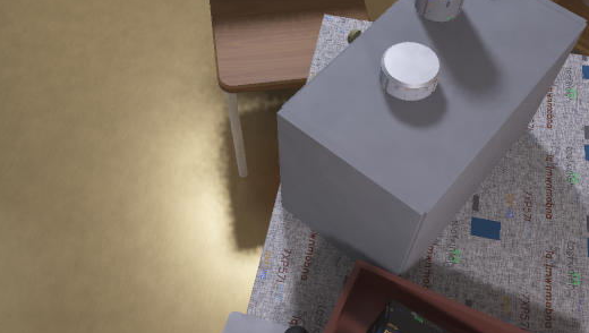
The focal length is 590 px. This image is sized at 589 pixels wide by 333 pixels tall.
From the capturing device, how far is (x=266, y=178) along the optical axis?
76.02 inches

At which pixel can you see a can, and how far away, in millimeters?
[409,70], 821 millimeters

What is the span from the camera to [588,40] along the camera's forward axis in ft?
5.430

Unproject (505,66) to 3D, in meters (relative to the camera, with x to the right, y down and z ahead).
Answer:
(0.313, -0.148, 0.871)

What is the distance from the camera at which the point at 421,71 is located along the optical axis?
820 millimetres

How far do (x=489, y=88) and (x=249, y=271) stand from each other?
1.088m

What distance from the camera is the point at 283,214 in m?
1.052

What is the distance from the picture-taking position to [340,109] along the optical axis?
83.0 cm

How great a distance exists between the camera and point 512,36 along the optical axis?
902 millimetres

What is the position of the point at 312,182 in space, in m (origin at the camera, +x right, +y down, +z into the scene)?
(0.027, 0.025, 0.902)

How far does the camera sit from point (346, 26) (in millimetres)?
1296

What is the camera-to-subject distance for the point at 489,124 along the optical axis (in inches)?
32.12

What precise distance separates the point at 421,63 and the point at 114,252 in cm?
127.5
